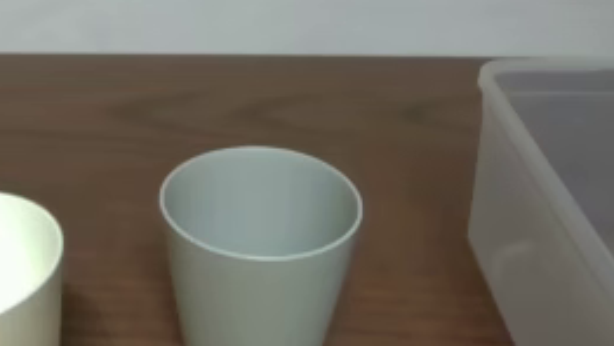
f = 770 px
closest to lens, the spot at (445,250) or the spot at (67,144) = spot at (445,250)
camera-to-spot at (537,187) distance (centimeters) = 30.2
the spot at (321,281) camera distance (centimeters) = 27.9
